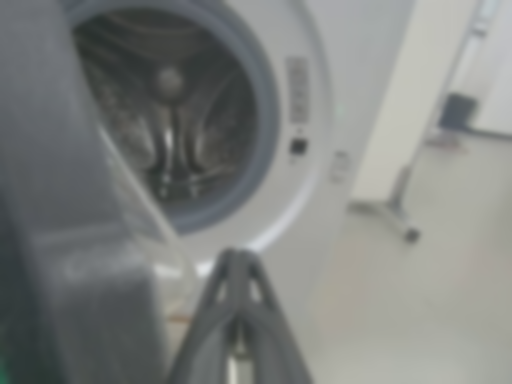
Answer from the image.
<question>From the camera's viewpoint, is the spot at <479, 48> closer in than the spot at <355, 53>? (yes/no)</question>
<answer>no</answer>
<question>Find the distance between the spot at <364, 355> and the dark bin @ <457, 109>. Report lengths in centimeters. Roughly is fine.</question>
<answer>Roughly 299 centimeters in a straight line.</answer>
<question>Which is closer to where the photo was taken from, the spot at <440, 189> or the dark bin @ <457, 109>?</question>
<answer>The spot at <440, 189> is closer.</answer>
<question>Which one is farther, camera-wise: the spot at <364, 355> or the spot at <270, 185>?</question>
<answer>It would be the spot at <364, 355>.</answer>
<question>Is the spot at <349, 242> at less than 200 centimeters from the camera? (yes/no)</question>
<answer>yes</answer>
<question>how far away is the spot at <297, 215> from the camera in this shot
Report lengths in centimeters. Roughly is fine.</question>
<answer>Around 52 centimeters.</answer>
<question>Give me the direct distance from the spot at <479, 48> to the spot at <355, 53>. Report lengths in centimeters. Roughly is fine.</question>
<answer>Roughly 335 centimeters.</answer>
